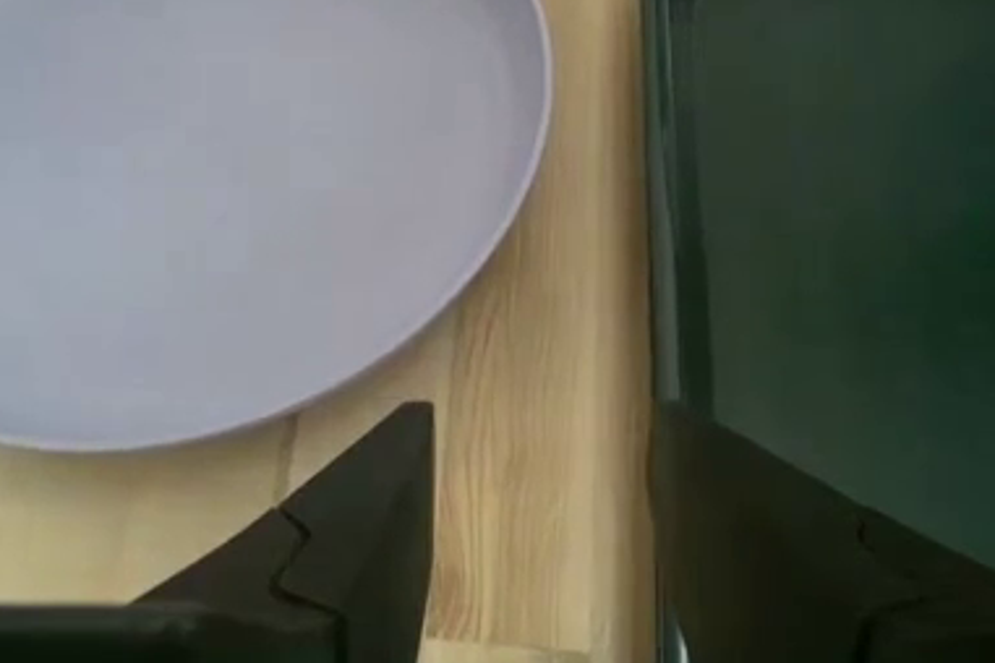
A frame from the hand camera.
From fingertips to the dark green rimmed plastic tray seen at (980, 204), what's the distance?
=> 0.240 m
